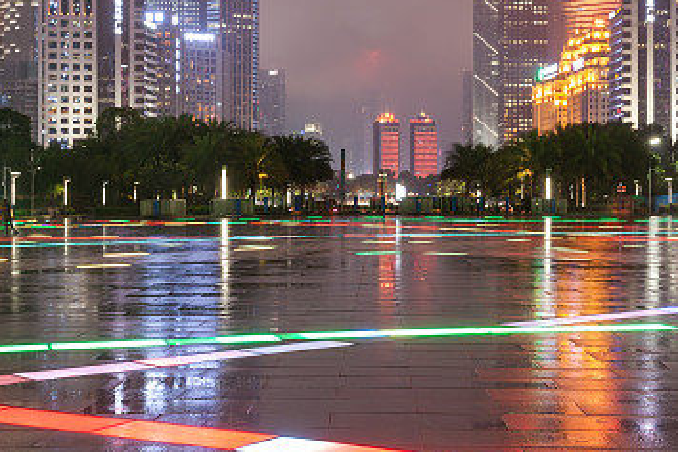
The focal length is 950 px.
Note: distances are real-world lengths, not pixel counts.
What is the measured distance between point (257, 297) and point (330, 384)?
26.1 ft

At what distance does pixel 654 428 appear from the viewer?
7.11 metres

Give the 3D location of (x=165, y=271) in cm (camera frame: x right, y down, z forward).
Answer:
(-406, 105, 2266)

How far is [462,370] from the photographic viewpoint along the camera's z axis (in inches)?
374

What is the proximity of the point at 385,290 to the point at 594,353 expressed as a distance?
7785 millimetres

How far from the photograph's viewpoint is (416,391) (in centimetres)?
847

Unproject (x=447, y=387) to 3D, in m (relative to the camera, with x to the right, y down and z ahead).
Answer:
(0.99, 1.47, 8.64)

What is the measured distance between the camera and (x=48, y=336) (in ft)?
39.7

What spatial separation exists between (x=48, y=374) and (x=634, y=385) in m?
5.63

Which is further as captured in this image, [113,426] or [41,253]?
[41,253]

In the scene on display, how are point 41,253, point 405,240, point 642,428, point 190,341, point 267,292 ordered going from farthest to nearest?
point 405,240 → point 41,253 → point 267,292 → point 190,341 → point 642,428

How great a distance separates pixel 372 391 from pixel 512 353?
2677 mm

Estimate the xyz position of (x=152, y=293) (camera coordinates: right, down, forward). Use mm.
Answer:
(-3329, 1212, 17264)

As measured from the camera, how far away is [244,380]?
907 centimetres

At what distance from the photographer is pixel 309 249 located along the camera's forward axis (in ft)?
107

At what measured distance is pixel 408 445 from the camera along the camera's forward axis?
21.8 ft

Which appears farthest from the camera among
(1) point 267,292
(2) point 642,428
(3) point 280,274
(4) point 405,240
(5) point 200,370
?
(4) point 405,240

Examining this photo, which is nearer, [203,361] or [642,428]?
[642,428]

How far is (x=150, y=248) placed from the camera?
110 ft

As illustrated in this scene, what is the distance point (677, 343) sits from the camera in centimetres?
1127

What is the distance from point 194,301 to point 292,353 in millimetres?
5752

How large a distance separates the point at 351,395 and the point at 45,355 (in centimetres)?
405

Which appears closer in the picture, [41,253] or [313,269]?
[313,269]
